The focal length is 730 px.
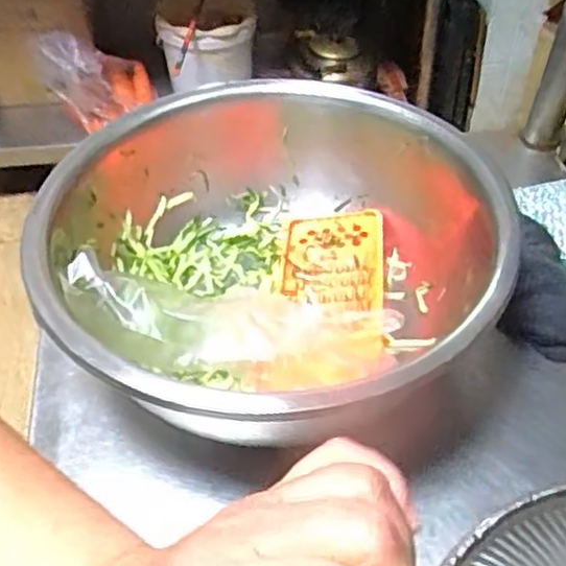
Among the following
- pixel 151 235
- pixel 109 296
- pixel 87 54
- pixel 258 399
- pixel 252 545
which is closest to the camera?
pixel 252 545

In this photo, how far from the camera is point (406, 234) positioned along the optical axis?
63.1cm

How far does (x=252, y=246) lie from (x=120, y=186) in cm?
12.5

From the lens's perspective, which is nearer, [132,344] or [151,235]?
[132,344]

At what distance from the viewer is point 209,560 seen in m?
0.198

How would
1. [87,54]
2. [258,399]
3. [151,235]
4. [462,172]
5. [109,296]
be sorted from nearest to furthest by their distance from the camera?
[258,399] → [109,296] → [462,172] → [151,235] → [87,54]

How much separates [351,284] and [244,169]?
0.148 m

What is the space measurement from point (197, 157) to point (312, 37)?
1353 mm

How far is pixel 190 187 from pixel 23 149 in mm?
1302

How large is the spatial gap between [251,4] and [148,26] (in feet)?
0.898

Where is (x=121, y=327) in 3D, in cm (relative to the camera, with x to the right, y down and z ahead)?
(-9.8, 2.7, 45.5)

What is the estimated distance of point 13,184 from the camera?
1926mm

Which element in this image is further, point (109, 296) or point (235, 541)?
point (109, 296)

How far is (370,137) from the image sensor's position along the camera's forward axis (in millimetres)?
620

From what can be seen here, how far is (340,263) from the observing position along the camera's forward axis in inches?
24.05

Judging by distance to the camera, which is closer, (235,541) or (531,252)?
(235,541)

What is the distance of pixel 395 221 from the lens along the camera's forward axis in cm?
63.8

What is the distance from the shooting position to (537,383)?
56.0 centimetres

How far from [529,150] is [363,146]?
0.249m

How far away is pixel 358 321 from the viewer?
522mm

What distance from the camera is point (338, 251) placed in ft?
2.044

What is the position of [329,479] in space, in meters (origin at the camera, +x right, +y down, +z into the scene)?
(0.014, 0.058, 0.216)

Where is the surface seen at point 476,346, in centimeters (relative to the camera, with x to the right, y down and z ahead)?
(15.3, 5.0, 56.5)
